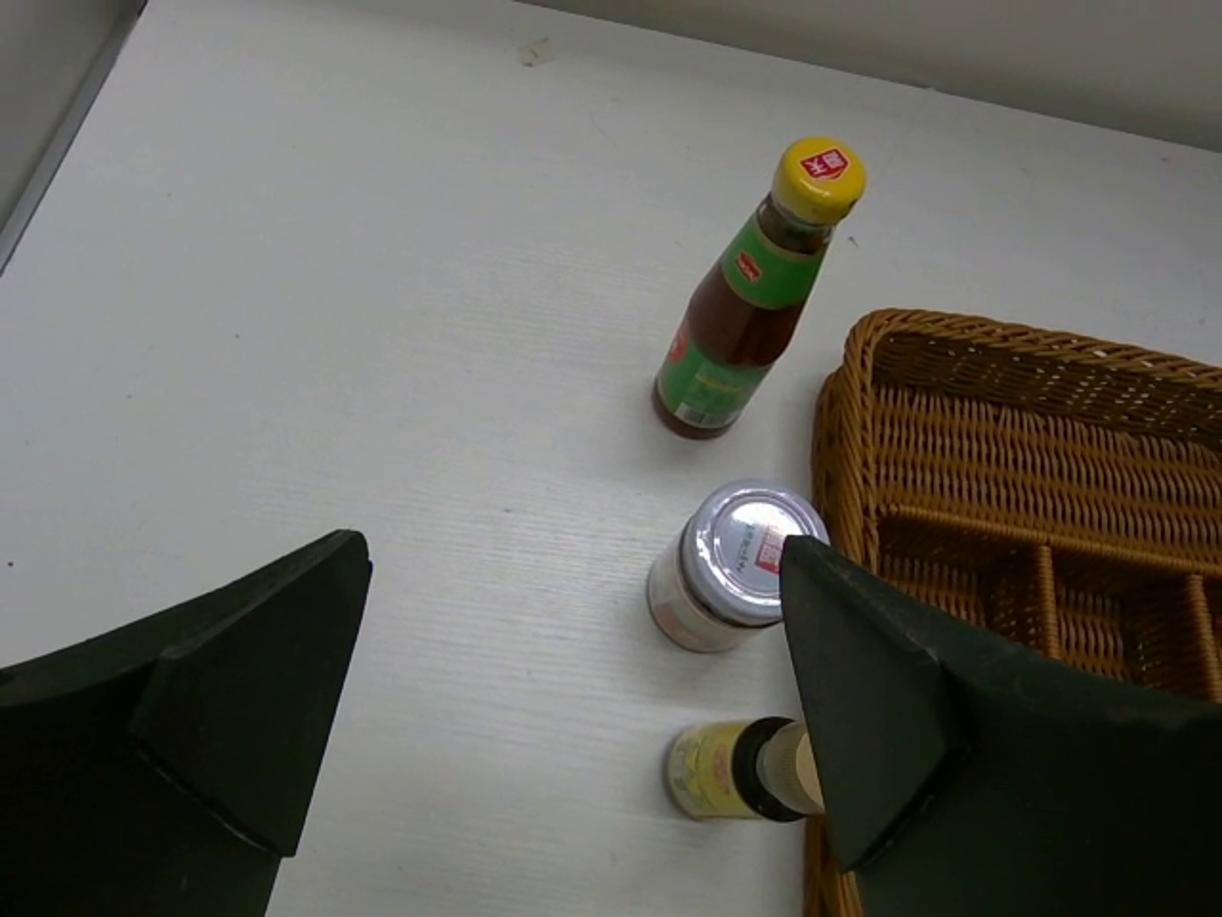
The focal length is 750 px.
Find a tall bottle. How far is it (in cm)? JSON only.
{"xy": [749, 300], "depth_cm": 32.6}
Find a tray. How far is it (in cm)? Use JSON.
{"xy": [1024, 476], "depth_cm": 45.2}
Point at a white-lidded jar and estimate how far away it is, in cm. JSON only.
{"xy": [715, 581], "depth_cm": 30.9}
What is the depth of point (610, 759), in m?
0.364
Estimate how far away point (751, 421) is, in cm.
44.8
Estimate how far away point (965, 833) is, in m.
0.073
